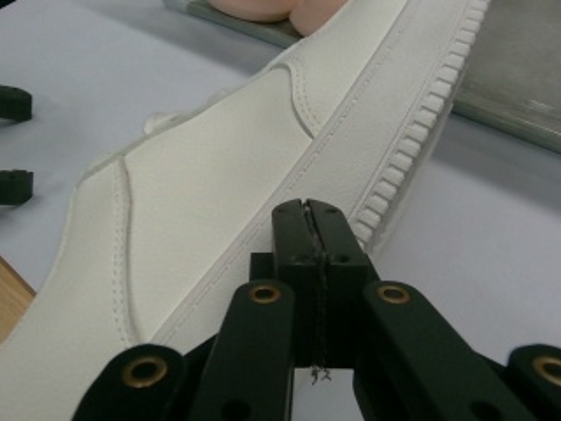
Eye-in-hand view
### Need depth of the point at x=165, y=21 from the camera.
35.3 cm.

### Need depth of the point at x=48, y=16 from the camera.
37.8 cm.

### Need depth of the point at x=90, y=69 from the camera.
32.2 cm.

### Need depth of the point at x=507, y=351 from the camera.
17.4 cm.

### Need depth of the point at x=342, y=260 from the camera.
8.2 cm.

### Need depth of the point at x=383, y=278 from the camera.
19.6 cm.

### please estimate depth for the point at x=221, y=69
30.6 cm.

### I want to know how far the point at x=221, y=69 is from the point at x=507, y=351.
26.8 cm.

